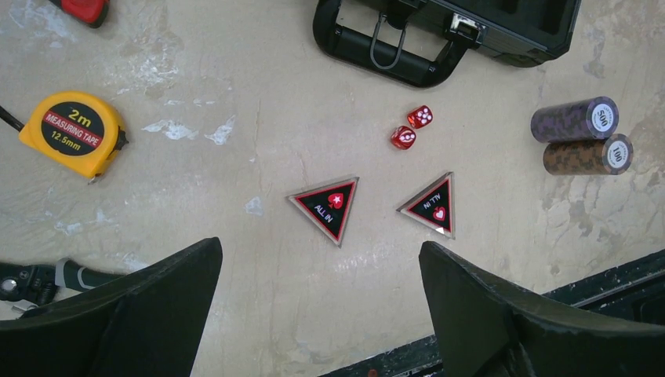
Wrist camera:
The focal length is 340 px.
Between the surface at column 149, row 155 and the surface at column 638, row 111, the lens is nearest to the surface at column 149, row 155.
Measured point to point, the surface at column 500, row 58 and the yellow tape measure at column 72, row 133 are 38.7 cm apart.
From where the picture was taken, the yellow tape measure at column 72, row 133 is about 25.0 cm away.
